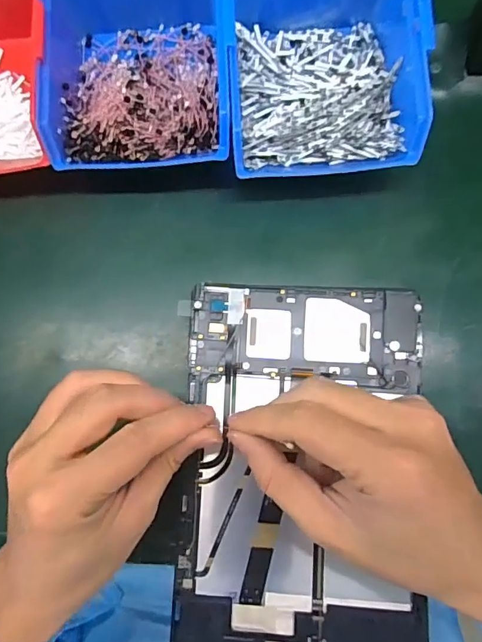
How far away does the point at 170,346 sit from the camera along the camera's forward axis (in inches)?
13.22

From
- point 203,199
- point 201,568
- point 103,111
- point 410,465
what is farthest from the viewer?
point 203,199

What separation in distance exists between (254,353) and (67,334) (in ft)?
0.456

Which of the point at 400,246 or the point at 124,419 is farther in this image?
the point at 400,246

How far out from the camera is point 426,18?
0.301 m

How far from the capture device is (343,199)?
13.95 inches

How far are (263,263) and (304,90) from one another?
0.410 ft

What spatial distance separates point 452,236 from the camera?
354 millimetres

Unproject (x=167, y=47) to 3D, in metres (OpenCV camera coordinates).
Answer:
(-0.057, -0.209, 0.361)

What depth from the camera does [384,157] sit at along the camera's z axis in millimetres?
330

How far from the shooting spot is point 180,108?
329 millimetres

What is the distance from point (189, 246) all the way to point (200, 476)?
16.5 centimetres

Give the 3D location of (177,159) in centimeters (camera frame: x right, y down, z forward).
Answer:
(-4.4, -11.0, 32.3)

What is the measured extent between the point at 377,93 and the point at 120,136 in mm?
182

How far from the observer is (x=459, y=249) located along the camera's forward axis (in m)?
0.353

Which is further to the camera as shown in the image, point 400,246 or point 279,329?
point 400,246

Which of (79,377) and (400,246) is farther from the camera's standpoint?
(400,246)

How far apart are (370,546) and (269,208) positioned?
236mm

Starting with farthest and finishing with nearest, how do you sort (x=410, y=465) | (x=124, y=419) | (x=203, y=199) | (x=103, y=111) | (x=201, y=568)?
(x=203, y=199)
(x=103, y=111)
(x=201, y=568)
(x=124, y=419)
(x=410, y=465)

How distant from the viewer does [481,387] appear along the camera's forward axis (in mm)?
327

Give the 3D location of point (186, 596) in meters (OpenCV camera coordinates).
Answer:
(-0.034, 0.171, 0.282)

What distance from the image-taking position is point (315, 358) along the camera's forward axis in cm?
30.8

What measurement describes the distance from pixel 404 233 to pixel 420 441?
0.657 feet
